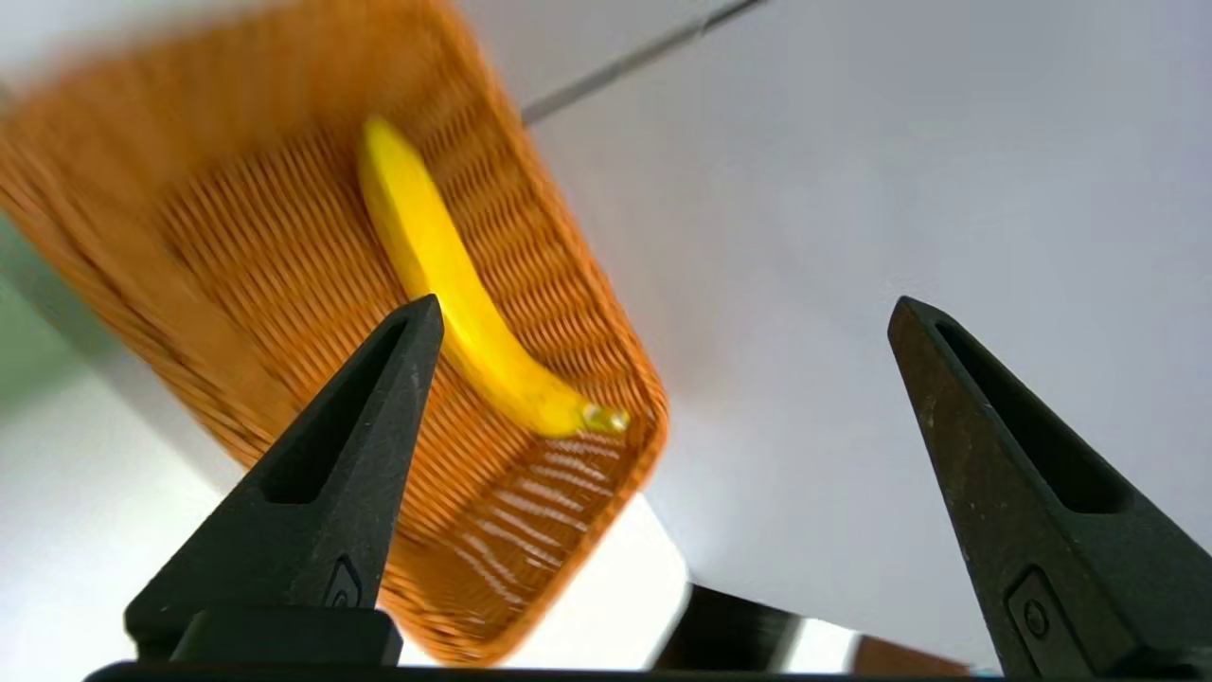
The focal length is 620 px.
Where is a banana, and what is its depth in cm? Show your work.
Location: (486, 353)
Edge pixels: (359, 163), (575, 433)
Size in pixels = √((575 − 359)² + (433 − 163)²) = 346 px
True size ≈ 19.9 cm
Depth = focal length × true size / size in pixels = 620 × 19.9 / 346 = 35.7 cm
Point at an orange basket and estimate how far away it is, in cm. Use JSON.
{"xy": [183, 197], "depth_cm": 28.2}
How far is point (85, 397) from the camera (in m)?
0.26
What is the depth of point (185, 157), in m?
0.27
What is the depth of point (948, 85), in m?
0.22
